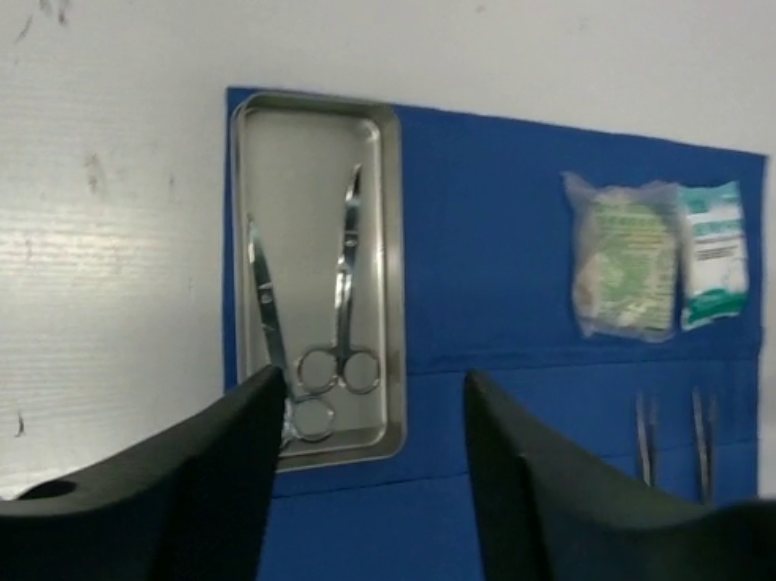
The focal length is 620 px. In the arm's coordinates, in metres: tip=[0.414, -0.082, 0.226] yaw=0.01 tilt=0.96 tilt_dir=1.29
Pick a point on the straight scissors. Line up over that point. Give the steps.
Straight scissors: at (340, 351)
Where the gripper would land: (243, 346)
Gap right in the image ≈ 0.057 m
Gap up in the image ≈ -0.004 m
Image right, in the arm's axes = (cos(yaw), sin(yaw)) = (cos(0.01), sin(0.01)) = (1.000, 0.010)
Image up, in the arm's axes = (-sin(yaw), cos(yaw)) = (-0.010, 1.000)
Move = gap right · image right + gap up · image up = 0.057 · (1.000, 0.010) + (-0.004) · (-0.010, 1.000) = (0.057, -0.003) m
New position = tip + move = (0.414, -0.082) + (0.057, -0.003) = (0.471, -0.085) m
Distance to move = √(0.057² + (-0.003)²) = 0.057 m
Lined up already (within 0.02 m)? 0.057 ≥ 0.02, so no
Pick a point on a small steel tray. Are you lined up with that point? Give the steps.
Small steel tray: at (297, 144)
Where the gripper would land: (243, 346)
Gap right in the image ≈ 0.029 m
Gap up in the image ≈ 0.116 m
Image right, in the arm's axes = (cos(yaw), sin(yaw)) = (cos(0.01), sin(0.01)) = (1.000, 0.010)
Image up, in the arm's axes = (-sin(yaw), cos(yaw)) = (-0.010, 1.000)
Move = gap right · image right + gap up · image up = 0.029 · (1.000, 0.010) + 0.116 · (-0.010, 1.000) = (0.028, 0.116) m
New position = tip + move = (0.414, -0.082) + (0.028, 0.116) = (0.442, 0.034) m
Distance to move = √(0.028² + 0.116²) = 0.119 m
Lined up (within 0.02 m)? 0.119 ≥ 0.02, so no
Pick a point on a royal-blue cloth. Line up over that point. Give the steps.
Royal-blue cloth: at (372, 578)
Where the gripper would land: (243, 346)
Gap right in the image ≈ 0.080 m
Gap up in the image ≈ -0.143 m
Image right, in the arm's axes = (cos(yaw), sin(yaw)) = (cos(0.01), sin(0.01)) = (1.000, 0.010)
Image up, in the arm's axes = (-sin(yaw), cos(yaw)) = (-0.010, 1.000)
Move = gap right · image right + gap up · image up = 0.080 · (1.000, 0.010) + (-0.143) · (-0.010, 1.000) = (0.081, -0.142) m
New position = tip + move = (0.414, -0.082) + (0.081, -0.142) = (0.495, -0.224) m
Distance to move = √(0.081² + (-0.142)²) = 0.163 m
Lined up already (within 0.02 m)? 0.163 ≥ 0.02, so no
